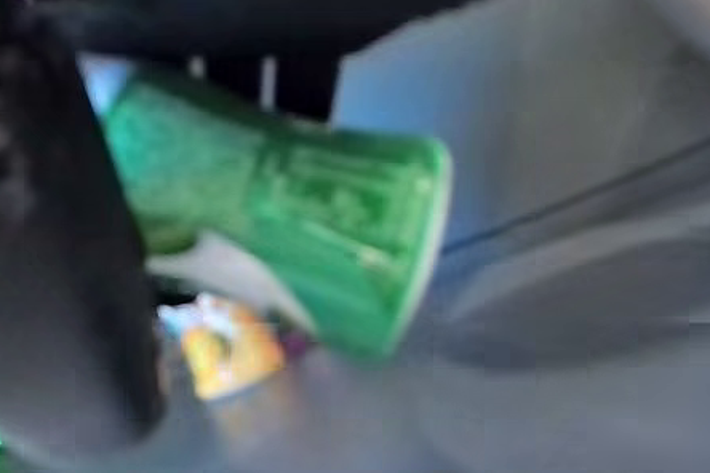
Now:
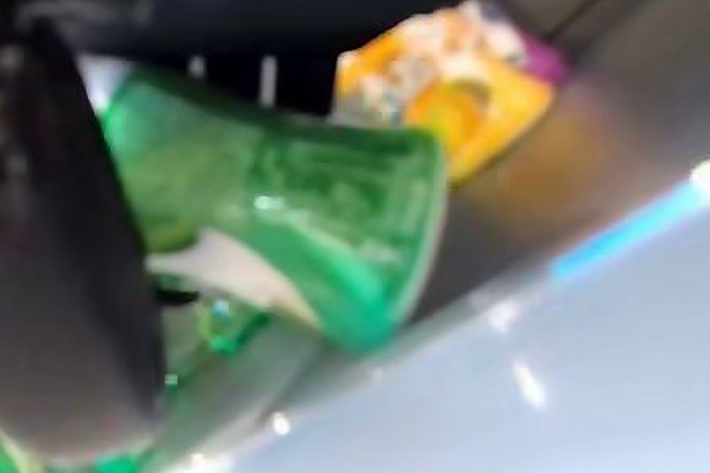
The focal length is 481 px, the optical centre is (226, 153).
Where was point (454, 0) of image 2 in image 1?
on the gripper
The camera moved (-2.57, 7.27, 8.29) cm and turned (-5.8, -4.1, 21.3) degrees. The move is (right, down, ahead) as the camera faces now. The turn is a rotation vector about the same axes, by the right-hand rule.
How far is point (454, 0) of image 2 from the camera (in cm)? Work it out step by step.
Same point in image 1: it moves with the camera, so can't triangulate
Depth by eye ≈ 6.0 cm
